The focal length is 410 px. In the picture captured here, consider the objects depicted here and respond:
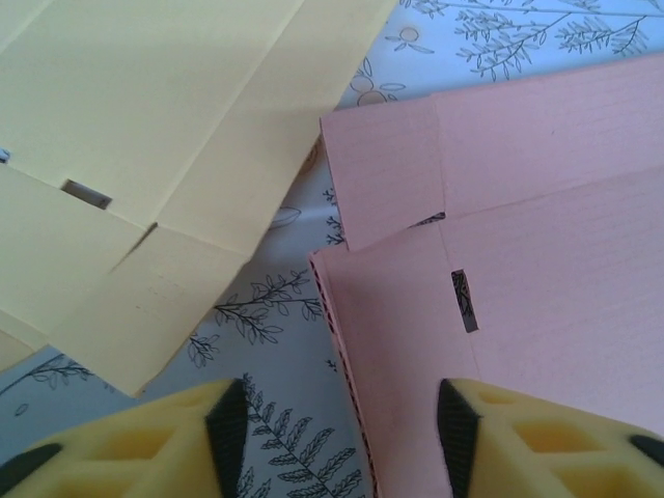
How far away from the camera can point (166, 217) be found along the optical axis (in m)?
0.13

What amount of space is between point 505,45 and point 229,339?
7.01 inches

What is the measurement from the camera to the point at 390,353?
0.13m

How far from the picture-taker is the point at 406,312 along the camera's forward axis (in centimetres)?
13.2

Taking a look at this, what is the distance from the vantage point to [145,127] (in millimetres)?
144

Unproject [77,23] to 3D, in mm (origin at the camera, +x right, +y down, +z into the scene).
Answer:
(-106, -93, 164)

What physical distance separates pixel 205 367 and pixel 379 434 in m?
0.06

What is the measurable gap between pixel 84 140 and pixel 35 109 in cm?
2.7

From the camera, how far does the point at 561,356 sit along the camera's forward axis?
0.14 metres

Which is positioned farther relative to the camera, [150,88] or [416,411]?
[150,88]

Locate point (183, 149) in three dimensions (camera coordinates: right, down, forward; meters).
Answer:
(-0.053, -0.034, 0.139)

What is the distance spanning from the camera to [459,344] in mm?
132

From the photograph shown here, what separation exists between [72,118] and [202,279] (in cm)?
8.9

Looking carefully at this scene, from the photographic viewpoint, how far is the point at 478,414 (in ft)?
0.23

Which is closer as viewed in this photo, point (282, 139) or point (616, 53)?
point (282, 139)

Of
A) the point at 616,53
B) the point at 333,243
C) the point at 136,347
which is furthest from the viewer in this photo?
the point at 616,53

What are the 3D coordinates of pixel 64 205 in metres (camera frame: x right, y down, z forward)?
(-0.090, -0.015, 0.134)

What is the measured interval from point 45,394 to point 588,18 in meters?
0.28

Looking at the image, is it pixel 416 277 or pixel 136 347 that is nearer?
pixel 136 347

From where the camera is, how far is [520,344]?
134 mm

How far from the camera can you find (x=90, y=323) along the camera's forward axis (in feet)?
0.37

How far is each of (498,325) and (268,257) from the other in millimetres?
83

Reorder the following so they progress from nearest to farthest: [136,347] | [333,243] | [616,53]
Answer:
[136,347], [333,243], [616,53]
